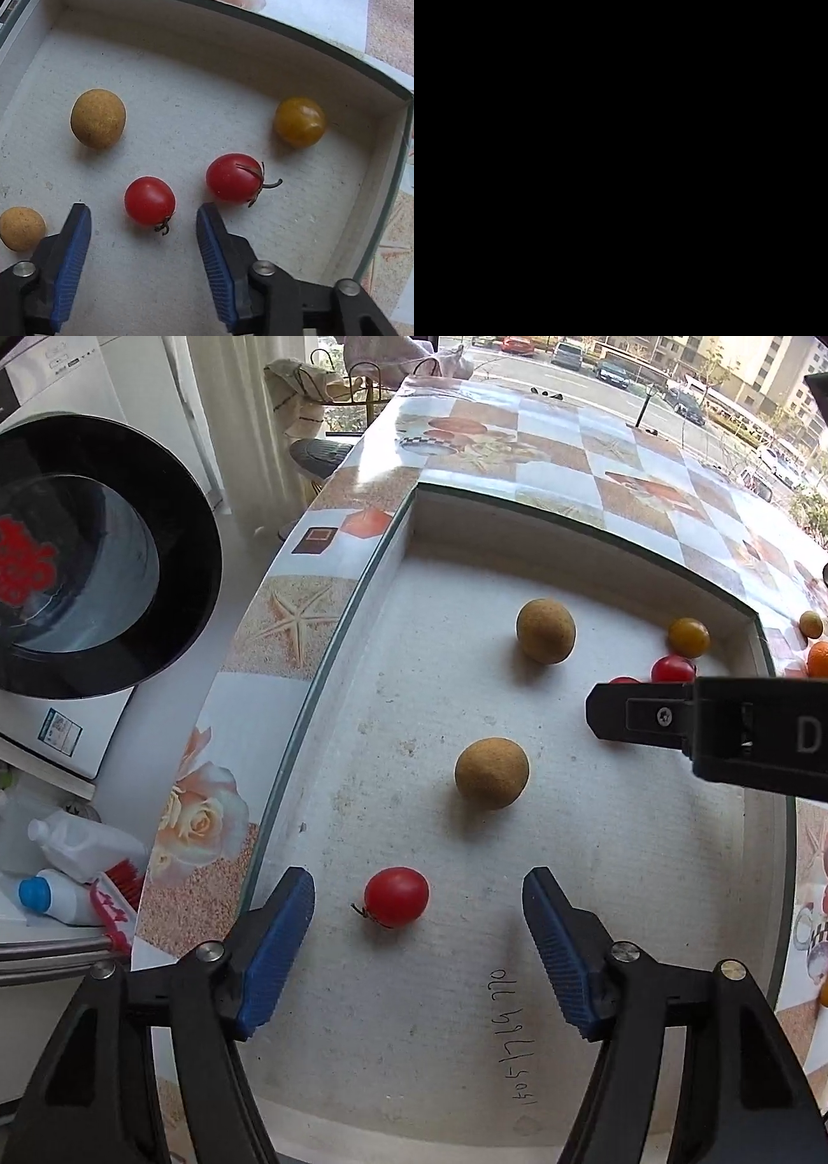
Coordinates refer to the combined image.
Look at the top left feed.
The distance between the lens and point (79, 12) is 6.1 in.
Measured in 3D, the distance from the stemmed red tomato at (235, 178) to the shallow white tray at (389, 155) is 2.8 in.
From the look of it, the stemmed red tomato at (235, 178) is 4.7 in from the camera.
